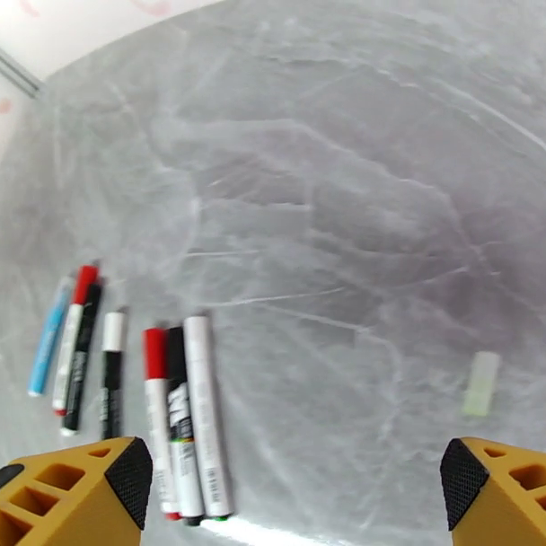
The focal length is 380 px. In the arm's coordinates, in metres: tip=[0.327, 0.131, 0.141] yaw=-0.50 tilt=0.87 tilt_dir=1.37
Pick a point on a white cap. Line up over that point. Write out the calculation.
White cap: at (113, 330)
Where the gripper would land: (373, 429)
Error right in the picture ≈ -0.202 m
Error up in the picture ≈ 0.069 m
Picture right, in the arm's axes = (cos(yaw), sin(yaw)) = (cos(-0.50), sin(-0.50)) = (0.878, -0.479)
Picture up, in the arm's axes = (-sin(yaw), cos(yaw)) = (0.479, 0.878)
Move = error right · picture right + error up · picture up = -0.202 · (0.878, -0.479) + 0.069 · (0.479, 0.878) = (-0.144, 0.157) m
Goal = tip + move = (0.327, 0.131) + (-0.144, 0.157) = (0.183, 0.288) m
Distance to move = √((-0.144)² + 0.157²) = 0.213 m
Lined up before moving (within 0.02 m)? 0.213 ≥ 0.02, so no
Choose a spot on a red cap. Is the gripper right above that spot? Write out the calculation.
Red cap: at (155, 336)
Where the gripper would land: (373, 429)
Error right in the picture ≈ -0.153 m
Error up in the picture ≈ 0.063 m
Picture right, in the arm's axes = (cos(yaw), sin(yaw)) = (cos(-0.50), sin(-0.50)) = (0.878, -0.479)
Picture up, in the arm's axes = (-sin(yaw), cos(yaw)) = (0.479, 0.878)
Move = error right · picture right + error up · picture up = -0.153 · (0.878, -0.479) + 0.063 · (0.479, 0.878) = (-0.104, 0.129) m
Goal = tip + move = (0.327, 0.131) + (-0.104, 0.129) = (0.223, 0.260) m
Distance to move = √((-0.104)² + 0.129²) = 0.166 m
Lined up (within 0.02 m)? 0.166 ≥ 0.02, so no
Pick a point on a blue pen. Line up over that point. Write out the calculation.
Blue pen: at (39, 378)
Where the gripper would land: (373, 429)
Error right in the picture ≈ -0.323 m
Error up in the picture ≈ 0.022 m
Picture right, in the arm's axes = (cos(yaw), sin(yaw)) = (cos(-0.50), sin(-0.50)) = (0.878, -0.479)
Picture up, in the arm's axes = (-sin(yaw), cos(yaw)) = (0.479, 0.878)
Move = error right · picture right + error up · picture up = -0.323 · (0.878, -0.479) + 0.022 · (0.479, 0.878) = (-0.273, 0.174) m
Goal = tip + move = (0.327, 0.131) + (-0.273, 0.174) = (0.054, 0.305) m
Distance to move = √((-0.273)² + 0.174²) = 0.324 m
Lined up before moving (within 0.02 m)? 0.324 ≥ 0.02, so no
